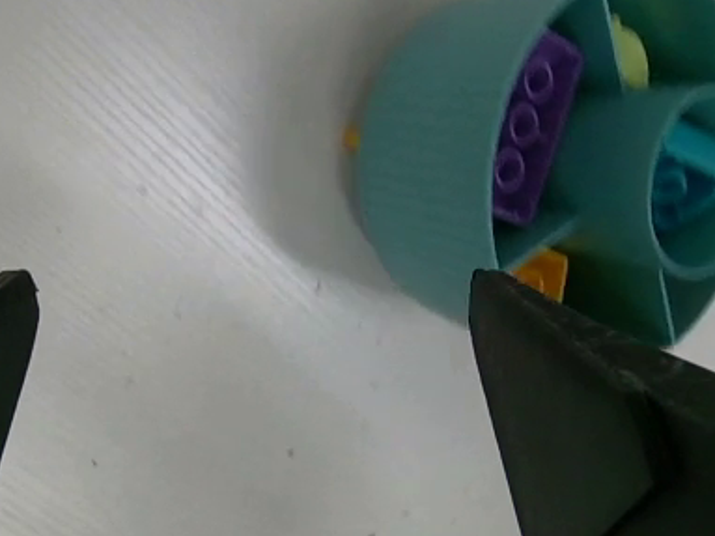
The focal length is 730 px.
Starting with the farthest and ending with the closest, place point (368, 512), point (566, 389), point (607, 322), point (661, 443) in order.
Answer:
point (368, 512)
point (607, 322)
point (566, 389)
point (661, 443)

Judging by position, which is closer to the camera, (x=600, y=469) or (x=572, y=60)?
(x=600, y=469)

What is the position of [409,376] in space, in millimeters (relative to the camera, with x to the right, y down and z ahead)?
(24, 51, 356)

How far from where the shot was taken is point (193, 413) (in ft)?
0.963

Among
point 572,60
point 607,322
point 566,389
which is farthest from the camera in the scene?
point 607,322

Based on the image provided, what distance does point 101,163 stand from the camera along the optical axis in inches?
9.87

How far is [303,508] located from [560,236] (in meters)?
0.172

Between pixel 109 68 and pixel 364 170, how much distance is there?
104 millimetres

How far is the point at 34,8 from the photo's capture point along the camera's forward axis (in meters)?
0.226

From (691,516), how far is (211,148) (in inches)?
8.93

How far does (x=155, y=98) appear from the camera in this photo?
0.257 meters

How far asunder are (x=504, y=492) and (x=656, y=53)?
0.780 ft

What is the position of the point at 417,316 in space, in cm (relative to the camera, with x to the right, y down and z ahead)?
(2.7, 2.2, 35.1)

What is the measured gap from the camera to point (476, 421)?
38.9 centimetres

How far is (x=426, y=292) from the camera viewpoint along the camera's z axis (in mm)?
286

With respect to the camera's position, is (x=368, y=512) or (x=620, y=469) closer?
(x=620, y=469)

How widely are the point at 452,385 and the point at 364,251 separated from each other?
92mm

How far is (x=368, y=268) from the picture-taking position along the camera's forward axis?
0.329 metres

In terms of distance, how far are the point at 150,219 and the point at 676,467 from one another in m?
0.220

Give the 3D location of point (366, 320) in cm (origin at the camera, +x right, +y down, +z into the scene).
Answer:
(0.3, 2.3, 33.4)

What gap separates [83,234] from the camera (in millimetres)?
252

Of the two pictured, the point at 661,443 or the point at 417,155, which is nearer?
the point at 661,443

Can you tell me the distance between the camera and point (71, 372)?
0.261 metres
